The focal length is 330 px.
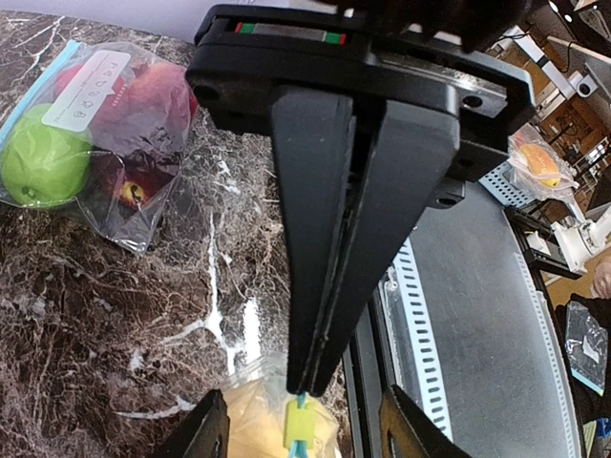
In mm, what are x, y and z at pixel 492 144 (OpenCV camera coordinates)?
(62, -27, 89)

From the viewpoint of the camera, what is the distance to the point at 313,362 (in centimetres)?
8.0

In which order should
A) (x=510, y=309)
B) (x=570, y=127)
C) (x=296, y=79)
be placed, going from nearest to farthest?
(x=296, y=79)
(x=510, y=309)
(x=570, y=127)

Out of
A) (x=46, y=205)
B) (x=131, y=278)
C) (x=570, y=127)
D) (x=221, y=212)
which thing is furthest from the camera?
(x=570, y=127)

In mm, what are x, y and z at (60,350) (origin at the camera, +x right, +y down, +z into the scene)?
(-158, 80, 169)

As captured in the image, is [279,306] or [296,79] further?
[279,306]

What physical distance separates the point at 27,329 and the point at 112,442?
3.71 inches

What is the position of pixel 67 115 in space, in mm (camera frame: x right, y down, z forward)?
(-160, -79, 179)

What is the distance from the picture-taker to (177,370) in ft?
0.667

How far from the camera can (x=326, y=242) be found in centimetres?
7.5

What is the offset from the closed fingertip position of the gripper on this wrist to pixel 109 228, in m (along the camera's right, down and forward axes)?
(-0.130, -0.055, 0.105)

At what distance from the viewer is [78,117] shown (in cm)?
18.4

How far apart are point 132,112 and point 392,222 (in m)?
0.221

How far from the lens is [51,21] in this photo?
1.053 ft

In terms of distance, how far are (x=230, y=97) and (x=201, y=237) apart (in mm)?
202

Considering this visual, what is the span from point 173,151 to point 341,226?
0.191 m

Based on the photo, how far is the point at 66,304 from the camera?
0.187 metres

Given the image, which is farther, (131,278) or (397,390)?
(131,278)

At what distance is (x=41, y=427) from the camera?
13.6 centimetres

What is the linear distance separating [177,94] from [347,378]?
28.4 cm

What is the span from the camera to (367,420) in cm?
24.5

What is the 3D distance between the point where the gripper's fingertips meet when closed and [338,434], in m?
0.176

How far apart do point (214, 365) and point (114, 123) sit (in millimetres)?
188

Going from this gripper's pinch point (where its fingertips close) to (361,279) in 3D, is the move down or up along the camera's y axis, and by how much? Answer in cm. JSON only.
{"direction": "up", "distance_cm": 4.3}

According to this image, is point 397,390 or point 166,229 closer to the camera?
point 397,390

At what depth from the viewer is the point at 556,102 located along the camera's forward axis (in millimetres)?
3534

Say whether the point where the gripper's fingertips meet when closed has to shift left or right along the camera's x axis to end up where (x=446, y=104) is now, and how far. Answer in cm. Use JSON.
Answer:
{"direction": "right", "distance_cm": 3.3}
